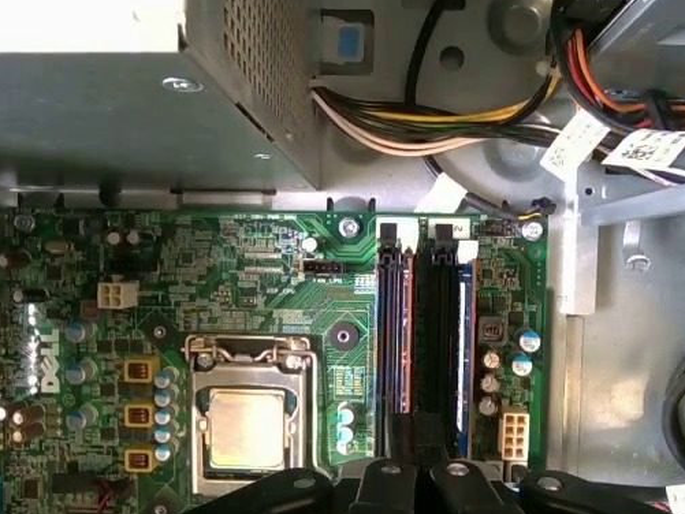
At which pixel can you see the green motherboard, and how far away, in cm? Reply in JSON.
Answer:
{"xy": [274, 294], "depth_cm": 21.9}

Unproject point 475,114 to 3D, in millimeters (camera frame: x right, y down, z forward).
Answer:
(54, -58, 222)

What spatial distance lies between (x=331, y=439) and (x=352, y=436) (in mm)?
13

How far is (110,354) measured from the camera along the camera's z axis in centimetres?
22.4

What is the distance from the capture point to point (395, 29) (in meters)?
0.225

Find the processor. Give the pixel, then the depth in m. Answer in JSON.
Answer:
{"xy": [246, 432], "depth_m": 0.215}

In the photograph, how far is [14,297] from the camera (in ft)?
0.710

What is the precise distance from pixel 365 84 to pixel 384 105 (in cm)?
2.2

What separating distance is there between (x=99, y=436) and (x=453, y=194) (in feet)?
0.577

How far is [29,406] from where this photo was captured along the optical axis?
0.225m

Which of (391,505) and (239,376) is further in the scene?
(239,376)

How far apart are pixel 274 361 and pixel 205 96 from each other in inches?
5.44

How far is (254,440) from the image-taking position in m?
0.214

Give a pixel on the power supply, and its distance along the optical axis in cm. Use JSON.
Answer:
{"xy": [71, 88], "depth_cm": 9.4}

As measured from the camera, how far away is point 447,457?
0.128 m

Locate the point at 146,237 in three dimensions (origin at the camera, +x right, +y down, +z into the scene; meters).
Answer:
(-0.078, -0.008, 0.222)

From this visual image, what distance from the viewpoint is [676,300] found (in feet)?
0.733

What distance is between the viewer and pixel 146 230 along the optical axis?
8.79 inches

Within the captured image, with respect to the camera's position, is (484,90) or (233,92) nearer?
(233,92)

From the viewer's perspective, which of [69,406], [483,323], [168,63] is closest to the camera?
[168,63]
